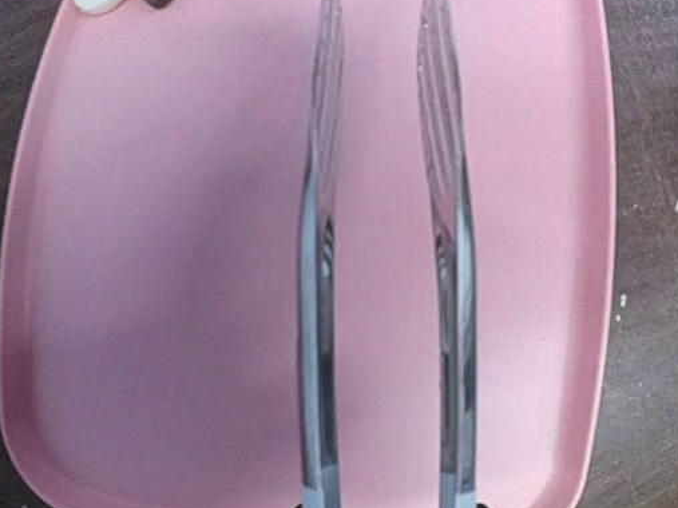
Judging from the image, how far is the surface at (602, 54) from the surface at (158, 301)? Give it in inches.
Approx. 7in

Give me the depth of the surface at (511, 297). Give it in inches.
Approx. 6in

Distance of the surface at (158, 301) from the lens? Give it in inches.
Approx. 6in

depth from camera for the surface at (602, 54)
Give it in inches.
Approx. 6in

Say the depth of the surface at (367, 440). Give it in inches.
Approx. 6in

